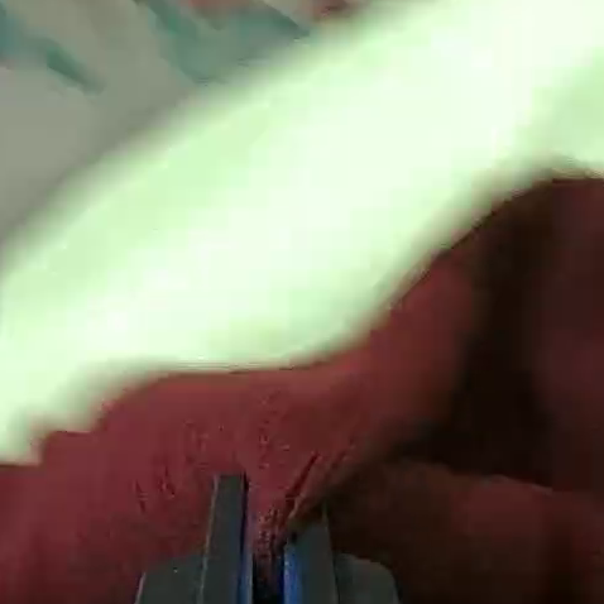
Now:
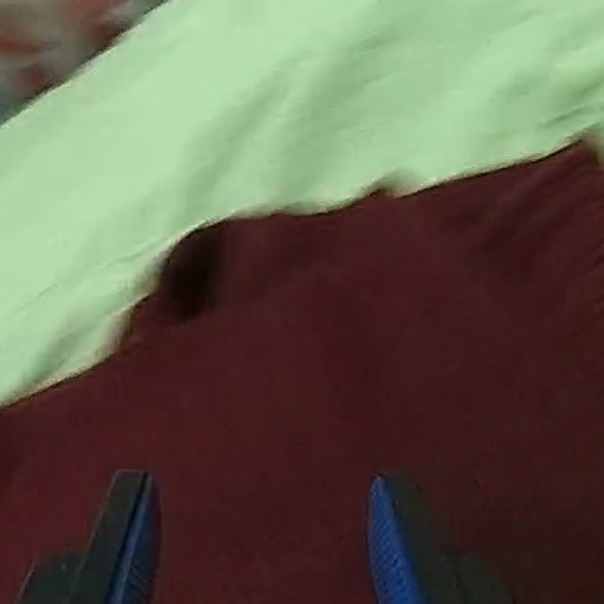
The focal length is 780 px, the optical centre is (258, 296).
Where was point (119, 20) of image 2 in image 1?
out of view
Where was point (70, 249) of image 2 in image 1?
[386, 193]
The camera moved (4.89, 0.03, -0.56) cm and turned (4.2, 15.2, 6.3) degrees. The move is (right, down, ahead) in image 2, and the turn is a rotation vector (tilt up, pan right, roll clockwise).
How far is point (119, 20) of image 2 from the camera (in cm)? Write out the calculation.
Match in image 1: out of view, so can't triangulate
Depth ≈ 44.1 cm
